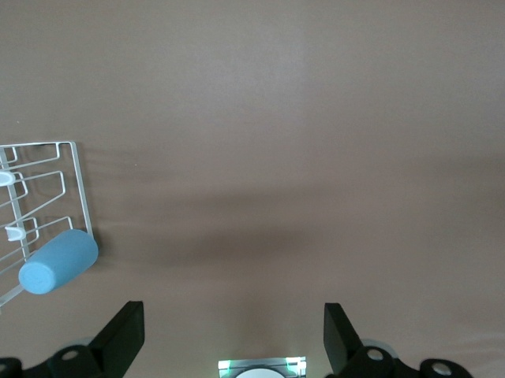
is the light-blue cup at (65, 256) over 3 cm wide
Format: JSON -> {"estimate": true}
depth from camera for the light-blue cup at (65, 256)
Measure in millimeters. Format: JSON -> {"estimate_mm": 489}
